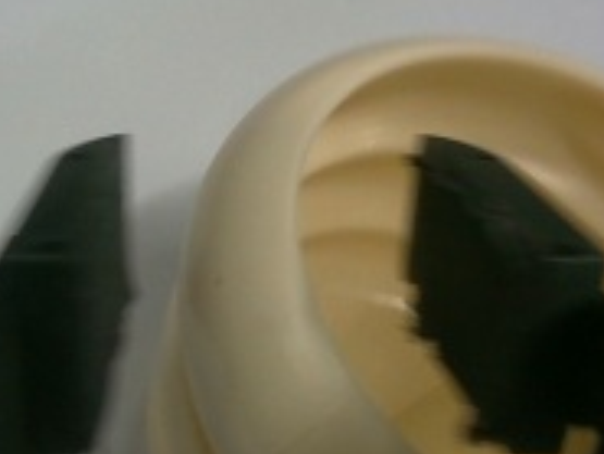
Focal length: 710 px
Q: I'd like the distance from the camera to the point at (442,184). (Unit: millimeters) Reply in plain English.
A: Looking through the camera, the point at (442,184) is about 92 millimeters away.
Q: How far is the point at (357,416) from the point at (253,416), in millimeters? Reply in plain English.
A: The actual distance between the point at (357,416) and the point at (253,416) is close to 14 millimeters.
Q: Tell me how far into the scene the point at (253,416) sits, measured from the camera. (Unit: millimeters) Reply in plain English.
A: The z-distance from the camera to the point at (253,416) is 93 millimeters.
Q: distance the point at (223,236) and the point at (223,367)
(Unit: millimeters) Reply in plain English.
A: Going straight from the point at (223,236) to the point at (223,367) covers 18 millimeters.
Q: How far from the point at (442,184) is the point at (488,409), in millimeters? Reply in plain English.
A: The estimated distance from the point at (442,184) to the point at (488,409) is 27 millimeters.
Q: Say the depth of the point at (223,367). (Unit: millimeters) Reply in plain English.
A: The distance from the camera to the point at (223,367) is 96 millimeters.
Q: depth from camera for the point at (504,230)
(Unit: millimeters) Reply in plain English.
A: The point at (504,230) has a depth from the camera of 81 millimeters.
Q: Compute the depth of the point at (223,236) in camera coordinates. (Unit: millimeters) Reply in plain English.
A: Measured from the camera, the point at (223,236) is 101 millimeters away.
